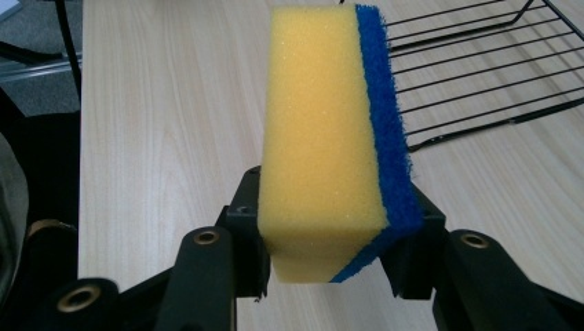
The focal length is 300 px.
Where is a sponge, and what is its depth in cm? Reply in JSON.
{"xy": [339, 210], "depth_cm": 6.1}
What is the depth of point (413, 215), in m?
0.06
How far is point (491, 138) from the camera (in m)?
0.25
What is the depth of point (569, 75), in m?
0.28
